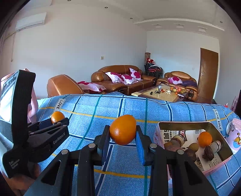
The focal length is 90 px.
the coffee table at (160, 97) distance from lens - 1.38 m.
depth reading for the spot at (174, 140) - 0.17 m.
lens-to-pink tin box at (165, 125) distance - 0.21 m.
farther one between the spot at (120, 46) and the spot at (69, 37) - The spot at (120, 46).
camera-nearest of the spot at (171, 54) and the spot at (93, 70) - The spot at (93, 70).
